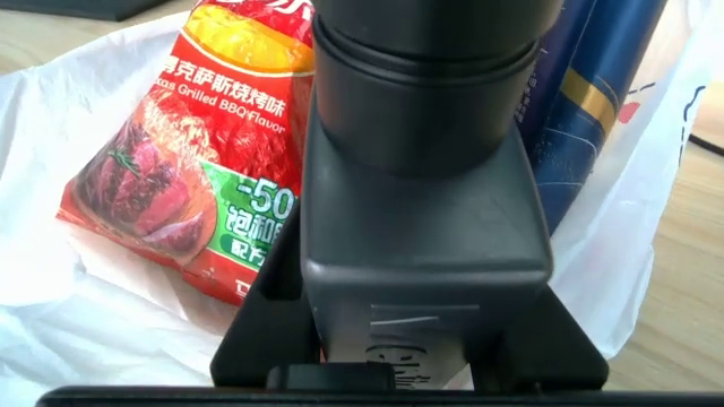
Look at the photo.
> What's the camera's distance to the spot at (696, 210)? [cm]
around 22.0cm
> What's the camera's distance to the spot at (130, 197)? [cm]
around 13.4cm
> What's the camera's distance to the spot at (306, 63)? [cm]
around 13.3cm
> What's the camera's distance to the spot at (491, 340)? [cm]
around 7.6cm
> What's the camera's distance to the spot at (675, 18)? [cm]
around 15.2cm
